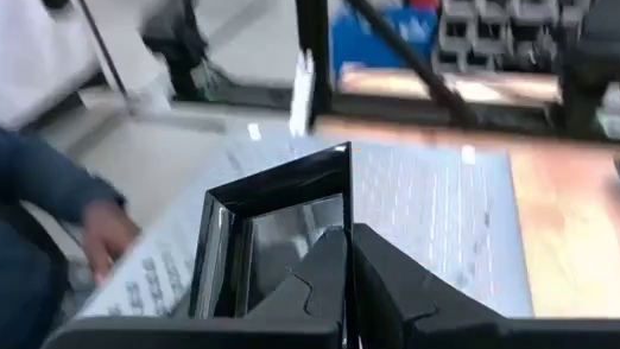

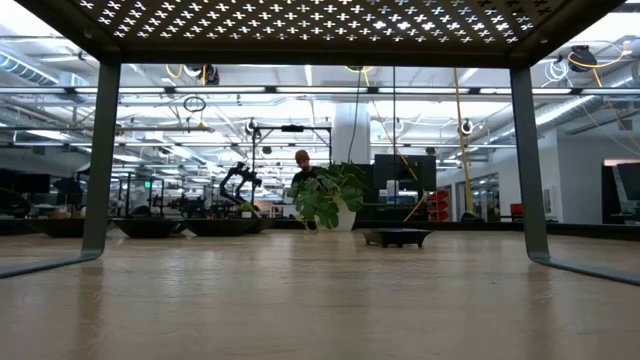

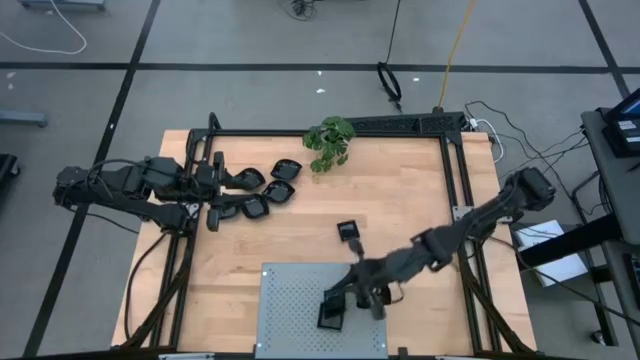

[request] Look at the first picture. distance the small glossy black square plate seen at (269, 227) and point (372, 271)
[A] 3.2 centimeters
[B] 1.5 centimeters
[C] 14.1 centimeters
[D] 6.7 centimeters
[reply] [D]
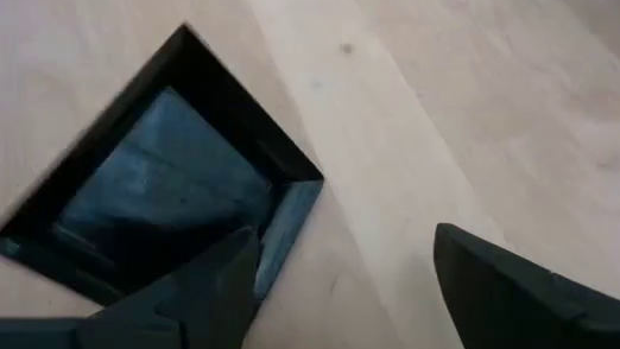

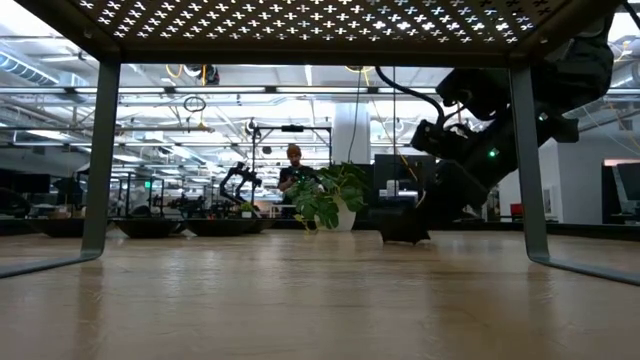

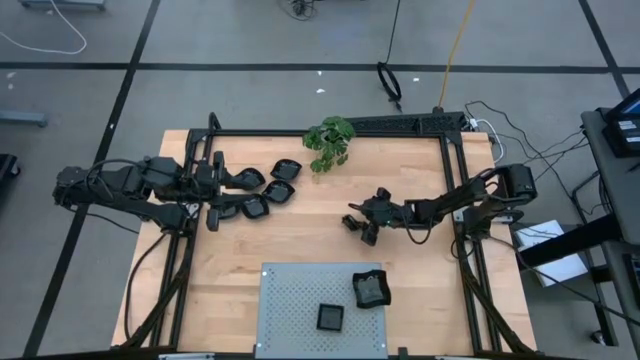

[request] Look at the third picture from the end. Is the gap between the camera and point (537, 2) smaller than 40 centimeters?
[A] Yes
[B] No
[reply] [A]
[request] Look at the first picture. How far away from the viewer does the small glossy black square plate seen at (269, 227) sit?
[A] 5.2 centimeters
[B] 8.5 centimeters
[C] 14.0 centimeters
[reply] [C]
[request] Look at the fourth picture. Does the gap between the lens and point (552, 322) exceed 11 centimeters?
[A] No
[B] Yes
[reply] [A]
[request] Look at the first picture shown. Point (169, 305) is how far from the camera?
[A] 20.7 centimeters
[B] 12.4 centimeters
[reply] [A]
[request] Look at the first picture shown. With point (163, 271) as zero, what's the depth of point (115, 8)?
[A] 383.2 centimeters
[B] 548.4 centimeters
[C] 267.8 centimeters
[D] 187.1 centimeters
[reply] [C]
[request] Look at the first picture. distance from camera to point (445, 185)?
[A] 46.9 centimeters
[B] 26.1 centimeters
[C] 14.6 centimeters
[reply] [B]
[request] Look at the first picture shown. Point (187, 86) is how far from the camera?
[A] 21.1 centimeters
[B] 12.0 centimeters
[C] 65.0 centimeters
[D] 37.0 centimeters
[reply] [C]
